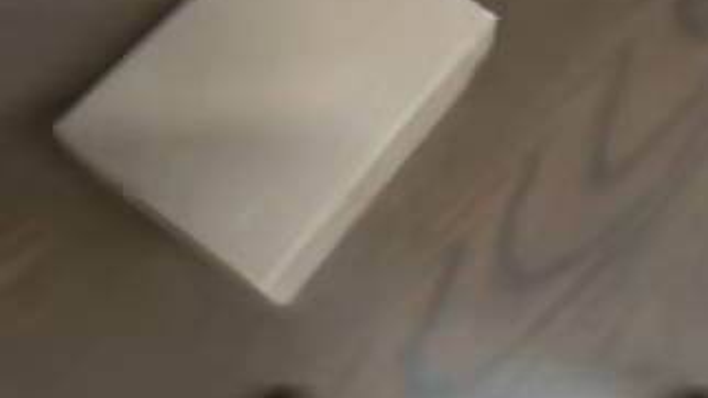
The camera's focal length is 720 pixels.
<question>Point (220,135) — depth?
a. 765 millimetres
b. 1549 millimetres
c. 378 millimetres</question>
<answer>c</answer>
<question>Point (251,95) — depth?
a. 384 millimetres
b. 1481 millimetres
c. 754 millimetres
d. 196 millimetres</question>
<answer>a</answer>
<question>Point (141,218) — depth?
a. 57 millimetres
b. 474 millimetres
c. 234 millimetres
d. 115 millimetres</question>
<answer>b</answer>
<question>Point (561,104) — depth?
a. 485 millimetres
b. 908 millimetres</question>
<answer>a</answer>
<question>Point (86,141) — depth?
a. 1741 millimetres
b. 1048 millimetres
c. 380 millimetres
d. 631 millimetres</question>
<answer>c</answer>
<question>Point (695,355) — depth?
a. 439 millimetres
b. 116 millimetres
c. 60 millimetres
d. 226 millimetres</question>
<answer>a</answer>
